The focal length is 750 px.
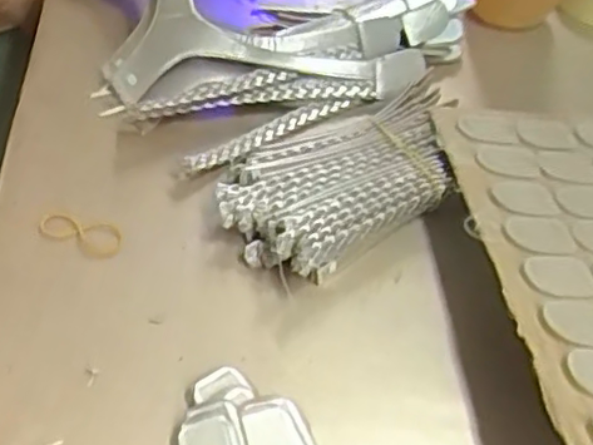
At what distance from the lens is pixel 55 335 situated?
36.9 centimetres

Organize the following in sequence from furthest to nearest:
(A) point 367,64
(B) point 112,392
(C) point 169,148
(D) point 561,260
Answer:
(A) point 367,64, (C) point 169,148, (D) point 561,260, (B) point 112,392

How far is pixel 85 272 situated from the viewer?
1.320 ft

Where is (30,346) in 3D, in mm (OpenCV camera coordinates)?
(-133, 62, 363)

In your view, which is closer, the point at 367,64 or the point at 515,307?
the point at 515,307

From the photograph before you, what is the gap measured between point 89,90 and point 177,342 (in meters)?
0.216

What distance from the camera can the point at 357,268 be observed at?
0.427 meters

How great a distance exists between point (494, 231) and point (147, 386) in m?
0.194

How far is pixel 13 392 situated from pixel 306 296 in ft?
0.527

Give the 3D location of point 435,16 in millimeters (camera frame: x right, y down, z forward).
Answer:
(96, -145, 556)

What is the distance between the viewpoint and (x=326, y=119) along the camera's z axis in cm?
51.3

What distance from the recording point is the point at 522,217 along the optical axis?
41.7 cm

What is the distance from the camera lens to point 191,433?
33.1 centimetres

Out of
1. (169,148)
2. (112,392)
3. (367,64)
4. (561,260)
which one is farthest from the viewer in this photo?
(367,64)

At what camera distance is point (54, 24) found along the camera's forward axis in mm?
569

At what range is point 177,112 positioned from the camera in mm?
478

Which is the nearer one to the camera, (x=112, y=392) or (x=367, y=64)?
(x=112, y=392)

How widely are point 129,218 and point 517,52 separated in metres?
0.348

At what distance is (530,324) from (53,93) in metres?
0.337

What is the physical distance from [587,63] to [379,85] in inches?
7.22

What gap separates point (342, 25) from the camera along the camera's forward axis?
53.4 centimetres

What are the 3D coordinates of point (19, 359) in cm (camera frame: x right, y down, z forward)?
(-13.7, 6.8, 35.8)

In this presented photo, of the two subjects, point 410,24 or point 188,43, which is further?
point 410,24
